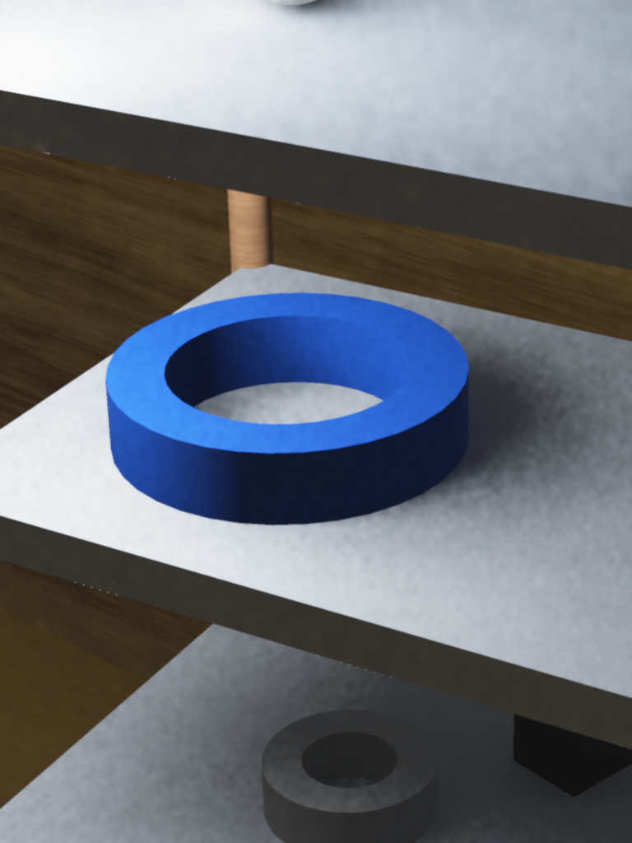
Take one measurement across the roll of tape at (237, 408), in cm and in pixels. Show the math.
Physical size ≈ 11.0 cm
Edge pixels: (107, 408), (468, 408)
Apparent size = 468 - 107 = 361 px
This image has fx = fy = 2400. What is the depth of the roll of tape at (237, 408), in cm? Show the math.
Depth = focal length · physical size / apparent size = 2400 · 11.0 / 361 = 73.1 cm
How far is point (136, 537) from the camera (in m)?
0.698
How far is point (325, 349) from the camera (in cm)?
77.8
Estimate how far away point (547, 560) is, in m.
0.680
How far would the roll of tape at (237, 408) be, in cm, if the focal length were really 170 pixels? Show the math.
Depth = focal length · physical size / apparent size = 170 · 11.0 / 361 = 5.2 cm
